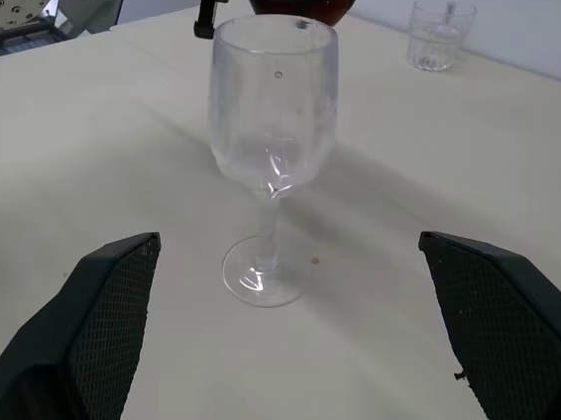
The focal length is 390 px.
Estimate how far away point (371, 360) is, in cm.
24.9
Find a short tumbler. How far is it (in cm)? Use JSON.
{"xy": [440, 34], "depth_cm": 52.7}
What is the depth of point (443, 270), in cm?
9.3
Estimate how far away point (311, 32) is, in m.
0.196
